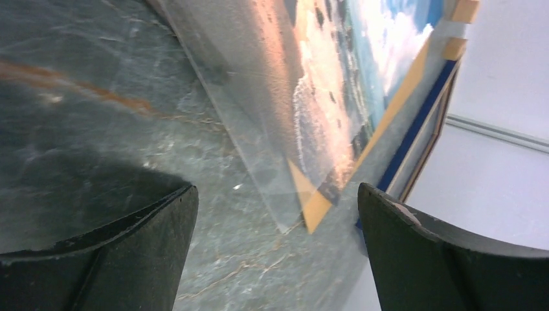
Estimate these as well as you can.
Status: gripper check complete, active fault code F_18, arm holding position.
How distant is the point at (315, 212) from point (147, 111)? ~21.5 cm.
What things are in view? Gripper fingers, clear plastic sheet or bag, dark stone-like surface, pale wall
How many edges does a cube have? Twelve edges
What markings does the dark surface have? It has pale speckles and rusty brown streaks, like stone.
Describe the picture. Two black gripper fingers point toward a clear plastic sheet or bag with orange and tan colouring, lying on a dark, stone-like surface beside a pale wall.
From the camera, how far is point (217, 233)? ~18.5 cm.
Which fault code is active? The active fault code is F_18.
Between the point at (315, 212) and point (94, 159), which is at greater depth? The point at (315, 212).
